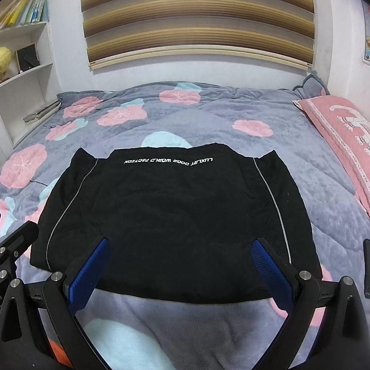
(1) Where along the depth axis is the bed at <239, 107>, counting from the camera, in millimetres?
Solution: The bed at <239, 107> sits about 718 mm away.
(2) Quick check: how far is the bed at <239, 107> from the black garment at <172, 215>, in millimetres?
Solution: Straight line: 674 mm.
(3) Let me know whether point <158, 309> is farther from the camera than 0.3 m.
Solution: No
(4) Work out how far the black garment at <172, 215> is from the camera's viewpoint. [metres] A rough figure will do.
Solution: Around 0.25 m.
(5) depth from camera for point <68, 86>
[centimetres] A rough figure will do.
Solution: 87 cm, roughly.
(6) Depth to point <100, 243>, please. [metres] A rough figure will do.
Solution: Close to 0.10 m.
